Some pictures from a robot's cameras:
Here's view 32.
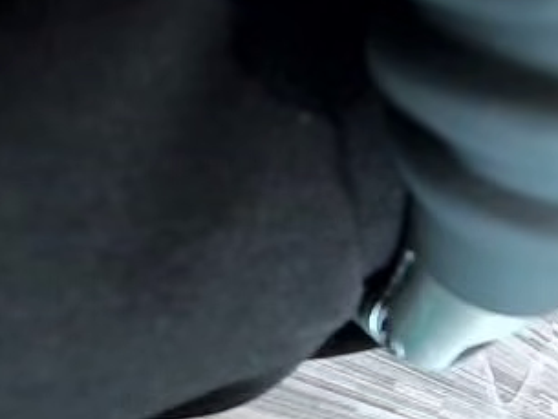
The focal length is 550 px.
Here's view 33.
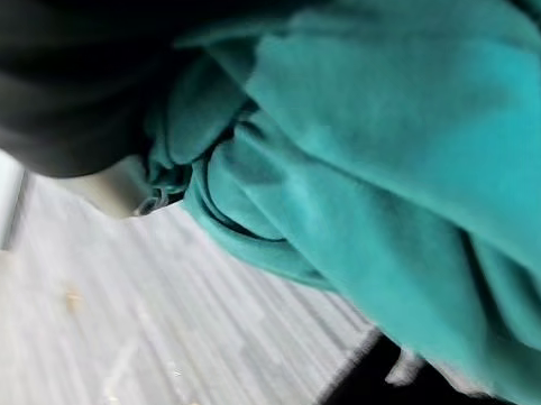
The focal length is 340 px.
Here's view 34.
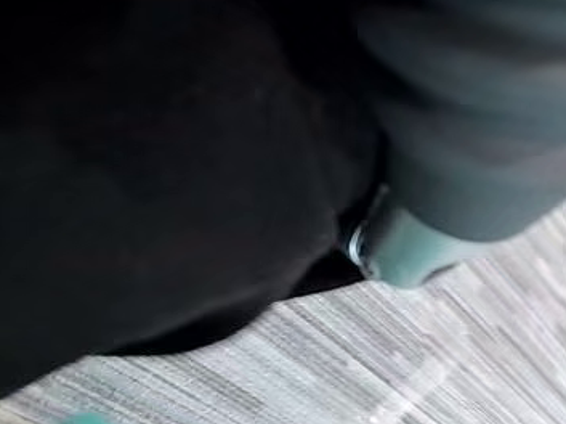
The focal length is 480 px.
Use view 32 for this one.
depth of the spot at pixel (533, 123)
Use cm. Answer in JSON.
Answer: {"result_cm": 7.1}
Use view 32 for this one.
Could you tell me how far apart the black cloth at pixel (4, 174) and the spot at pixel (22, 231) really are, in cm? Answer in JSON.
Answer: {"result_cm": 1.0}
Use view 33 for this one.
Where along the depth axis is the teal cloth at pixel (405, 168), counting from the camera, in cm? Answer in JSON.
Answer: {"result_cm": 5.7}
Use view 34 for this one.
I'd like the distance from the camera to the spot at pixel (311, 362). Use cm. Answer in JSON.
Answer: {"result_cm": 71.9}
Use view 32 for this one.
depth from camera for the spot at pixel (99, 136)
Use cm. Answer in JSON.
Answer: {"result_cm": 9.9}
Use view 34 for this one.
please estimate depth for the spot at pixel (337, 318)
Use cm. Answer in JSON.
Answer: {"result_cm": 75.1}
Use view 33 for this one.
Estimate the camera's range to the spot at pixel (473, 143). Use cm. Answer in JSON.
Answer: {"result_cm": 5.6}
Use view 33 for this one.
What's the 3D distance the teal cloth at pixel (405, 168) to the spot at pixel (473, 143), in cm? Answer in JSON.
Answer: {"result_cm": 1.1}
